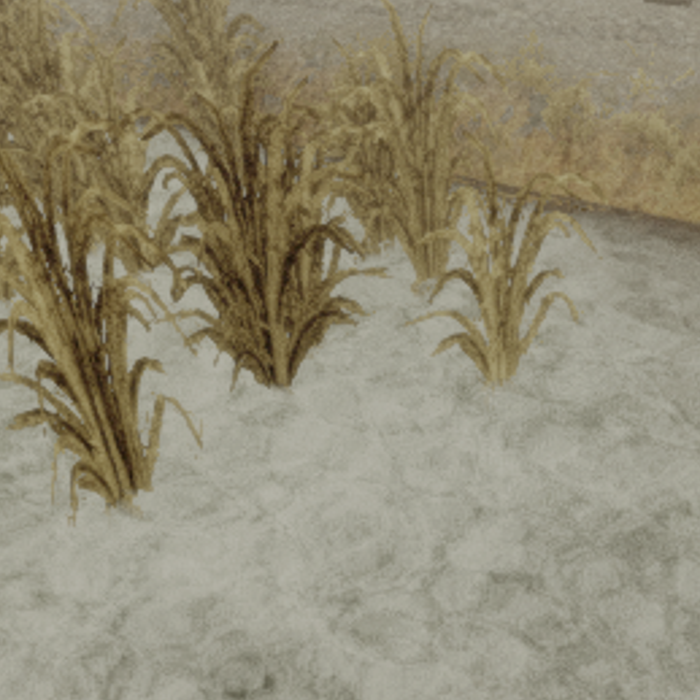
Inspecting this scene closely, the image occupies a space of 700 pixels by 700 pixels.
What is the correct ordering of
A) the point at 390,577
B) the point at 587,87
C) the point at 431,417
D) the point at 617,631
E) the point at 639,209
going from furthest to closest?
the point at 587,87 → the point at 639,209 → the point at 431,417 → the point at 390,577 → the point at 617,631

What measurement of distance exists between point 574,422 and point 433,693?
4.78ft

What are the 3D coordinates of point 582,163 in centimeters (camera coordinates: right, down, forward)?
(160, -128, 566)

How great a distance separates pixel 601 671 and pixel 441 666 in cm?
58

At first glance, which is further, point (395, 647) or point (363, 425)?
point (363, 425)

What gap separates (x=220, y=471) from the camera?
427 cm

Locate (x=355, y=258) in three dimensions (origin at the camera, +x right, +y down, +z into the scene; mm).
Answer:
(56, -602, 5488)

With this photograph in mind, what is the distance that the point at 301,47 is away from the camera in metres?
6.87

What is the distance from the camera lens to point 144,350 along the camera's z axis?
505 centimetres

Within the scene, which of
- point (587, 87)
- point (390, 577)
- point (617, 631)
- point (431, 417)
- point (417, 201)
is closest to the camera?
point (617, 631)

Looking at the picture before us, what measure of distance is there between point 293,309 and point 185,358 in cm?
77

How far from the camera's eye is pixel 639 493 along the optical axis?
385 centimetres

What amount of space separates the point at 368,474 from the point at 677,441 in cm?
144

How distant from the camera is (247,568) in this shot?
383 centimetres

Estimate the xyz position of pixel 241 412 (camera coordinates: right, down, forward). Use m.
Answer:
(-0.51, 0.27, 4.55)

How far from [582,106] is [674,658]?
148 inches

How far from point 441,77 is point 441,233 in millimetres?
3020

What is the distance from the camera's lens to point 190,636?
143 inches

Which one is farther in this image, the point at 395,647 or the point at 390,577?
the point at 390,577

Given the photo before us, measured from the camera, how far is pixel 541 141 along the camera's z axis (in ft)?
19.1

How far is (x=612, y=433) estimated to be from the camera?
4.13 m

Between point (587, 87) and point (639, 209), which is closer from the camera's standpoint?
point (639, 209)

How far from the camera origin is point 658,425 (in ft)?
13.5
